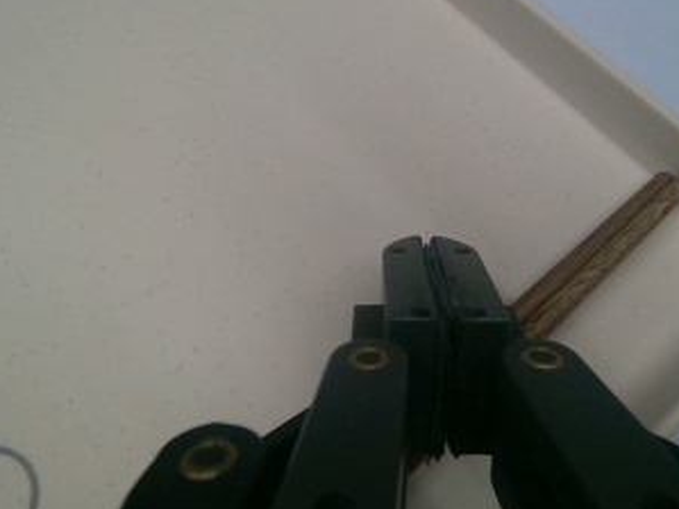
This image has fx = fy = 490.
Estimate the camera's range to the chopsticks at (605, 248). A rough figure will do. about 11 centimetres
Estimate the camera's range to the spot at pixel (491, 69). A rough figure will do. about 14 centimetres
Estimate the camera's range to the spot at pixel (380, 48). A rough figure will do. about 14 centimetres
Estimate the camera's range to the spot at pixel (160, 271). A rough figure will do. about 12 centimetres
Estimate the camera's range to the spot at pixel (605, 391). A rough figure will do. about 6 centimetres
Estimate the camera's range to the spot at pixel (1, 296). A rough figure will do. about 12 centimetres
